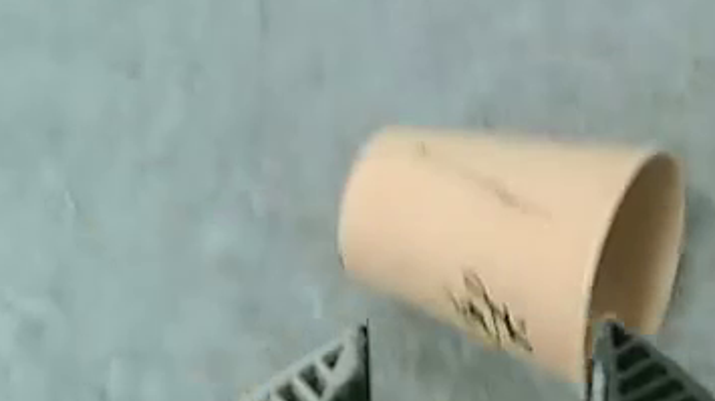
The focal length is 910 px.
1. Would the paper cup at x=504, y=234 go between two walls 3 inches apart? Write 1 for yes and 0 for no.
1
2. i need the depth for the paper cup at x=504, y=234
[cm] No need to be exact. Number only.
24
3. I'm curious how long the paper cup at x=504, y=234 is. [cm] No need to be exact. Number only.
10
